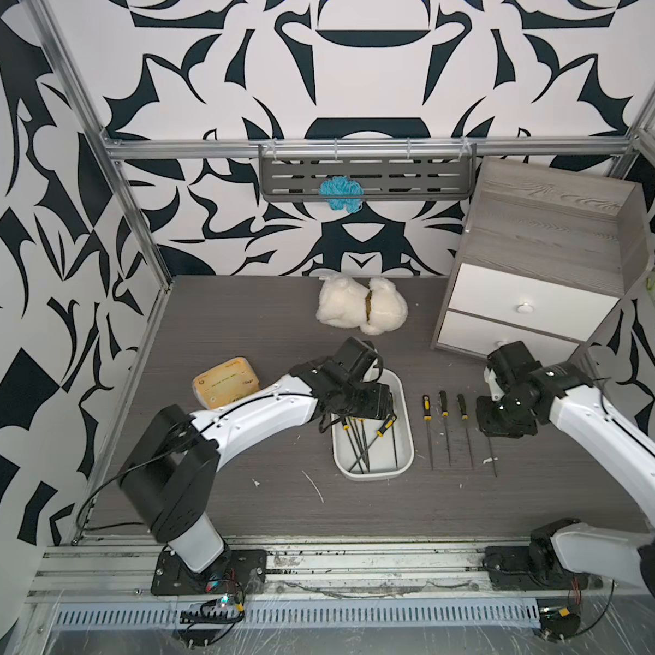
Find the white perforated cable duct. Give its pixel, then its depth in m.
(486, 609), 0.719 m
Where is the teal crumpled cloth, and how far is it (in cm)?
(340, 192), 92.5 cm
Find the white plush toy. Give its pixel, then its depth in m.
(377, 308), 1.050 m
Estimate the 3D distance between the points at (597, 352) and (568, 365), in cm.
61.1
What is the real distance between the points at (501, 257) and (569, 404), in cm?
36.1
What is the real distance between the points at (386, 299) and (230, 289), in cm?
49.6
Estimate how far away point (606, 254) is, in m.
0.84
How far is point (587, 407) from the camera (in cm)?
53.5
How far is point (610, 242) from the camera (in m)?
0.86
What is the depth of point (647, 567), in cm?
45.5
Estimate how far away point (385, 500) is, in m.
0.84
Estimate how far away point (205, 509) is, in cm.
47.8
